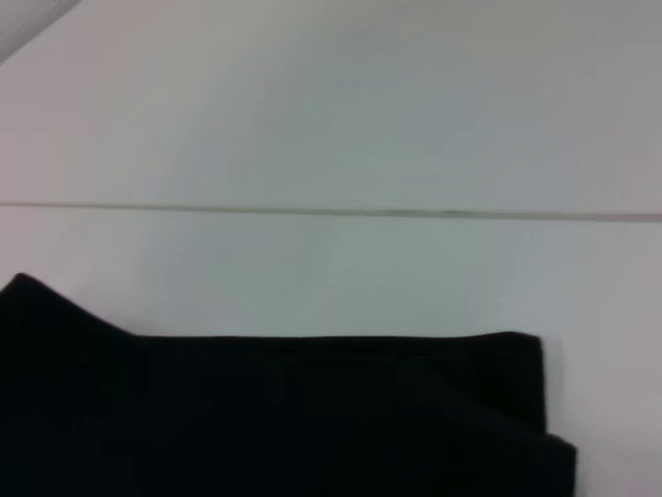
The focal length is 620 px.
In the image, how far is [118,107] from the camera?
55.6 cm

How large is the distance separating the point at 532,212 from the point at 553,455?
132 millimetres

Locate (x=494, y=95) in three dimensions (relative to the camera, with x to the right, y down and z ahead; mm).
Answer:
(100, -98, 398)

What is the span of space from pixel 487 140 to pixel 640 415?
0.190m

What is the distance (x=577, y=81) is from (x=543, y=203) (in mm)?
114

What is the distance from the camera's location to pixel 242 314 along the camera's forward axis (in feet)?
1.039

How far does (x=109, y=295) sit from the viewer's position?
35.9 centimetres

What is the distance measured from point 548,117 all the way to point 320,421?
22.6 cm

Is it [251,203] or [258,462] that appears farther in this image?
[251,203]

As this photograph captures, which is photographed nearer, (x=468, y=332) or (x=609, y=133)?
(x=468, y=332)

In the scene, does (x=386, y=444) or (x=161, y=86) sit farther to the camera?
(x=161, y=86)

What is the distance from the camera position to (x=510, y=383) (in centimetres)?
24.3

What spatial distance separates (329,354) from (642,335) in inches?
4.98

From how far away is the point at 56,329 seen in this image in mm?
326

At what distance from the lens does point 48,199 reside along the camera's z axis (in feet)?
1.528

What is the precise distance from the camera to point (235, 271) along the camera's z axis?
0.343 meters

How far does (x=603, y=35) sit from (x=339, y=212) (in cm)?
21.8

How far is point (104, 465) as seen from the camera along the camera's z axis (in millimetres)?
269

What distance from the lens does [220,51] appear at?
1.919 ft

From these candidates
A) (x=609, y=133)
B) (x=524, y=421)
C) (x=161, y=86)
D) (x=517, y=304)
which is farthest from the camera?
(x=161, y=86)

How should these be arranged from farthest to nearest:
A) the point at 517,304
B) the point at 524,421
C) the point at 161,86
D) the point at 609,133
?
the point at 161,86 > the point at 609,133 > the point at 517,304 > the point at 524,421

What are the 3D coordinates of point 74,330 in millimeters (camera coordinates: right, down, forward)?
(-135, 41, 325)

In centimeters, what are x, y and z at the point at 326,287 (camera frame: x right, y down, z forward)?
(-0.5, 1.8, 31.4)
